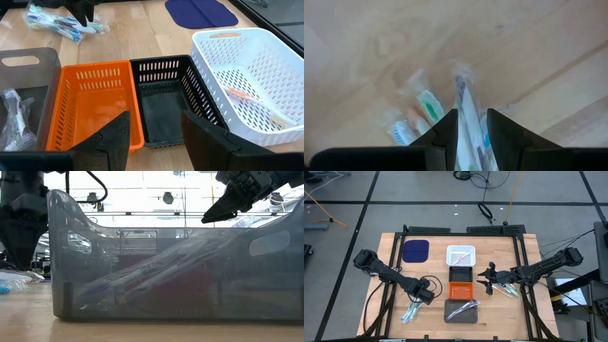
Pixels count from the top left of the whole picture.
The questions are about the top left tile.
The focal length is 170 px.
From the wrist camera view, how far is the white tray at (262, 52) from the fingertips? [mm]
The gap is 305mm.
